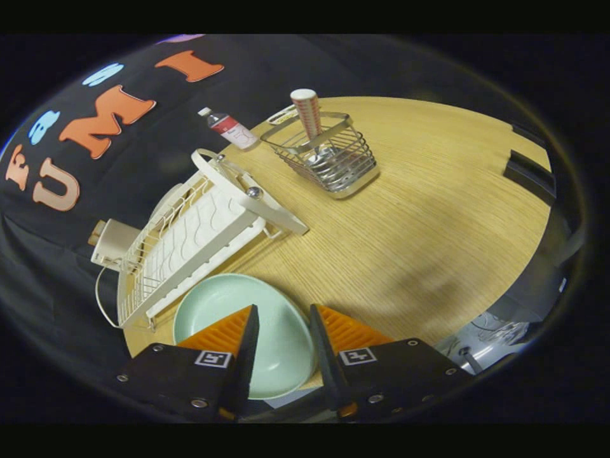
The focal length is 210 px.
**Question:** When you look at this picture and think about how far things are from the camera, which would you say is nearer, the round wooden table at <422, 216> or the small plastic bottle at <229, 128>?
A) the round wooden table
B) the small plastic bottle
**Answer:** A

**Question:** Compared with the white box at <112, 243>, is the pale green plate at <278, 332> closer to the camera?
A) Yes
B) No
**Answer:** A

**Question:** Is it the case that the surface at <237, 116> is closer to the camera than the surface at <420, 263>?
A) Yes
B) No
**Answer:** B

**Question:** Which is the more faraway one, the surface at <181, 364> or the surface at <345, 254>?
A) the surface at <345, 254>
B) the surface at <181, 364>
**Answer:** A

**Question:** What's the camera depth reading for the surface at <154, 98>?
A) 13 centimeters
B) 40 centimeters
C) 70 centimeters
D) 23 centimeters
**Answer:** B

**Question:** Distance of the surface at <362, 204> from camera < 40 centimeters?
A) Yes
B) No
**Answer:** A

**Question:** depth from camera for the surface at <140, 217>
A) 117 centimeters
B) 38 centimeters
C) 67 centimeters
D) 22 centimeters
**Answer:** C

